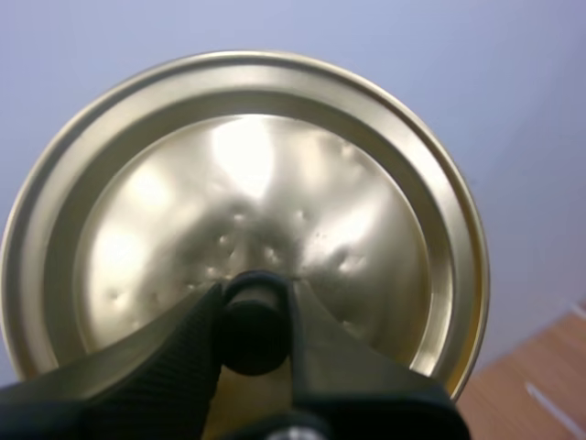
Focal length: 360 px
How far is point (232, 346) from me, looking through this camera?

Estimated at 111 millimeters.

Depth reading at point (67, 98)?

The depth is 250 millimeters.

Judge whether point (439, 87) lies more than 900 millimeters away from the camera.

no

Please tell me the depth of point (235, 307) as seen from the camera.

110 millimeters.

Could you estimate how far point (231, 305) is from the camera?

Point (231, 305) sits about 111 millimeters away.

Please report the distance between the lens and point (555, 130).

I'd say 431 millimeters.

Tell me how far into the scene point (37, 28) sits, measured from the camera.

Approximately 233 millimeters.

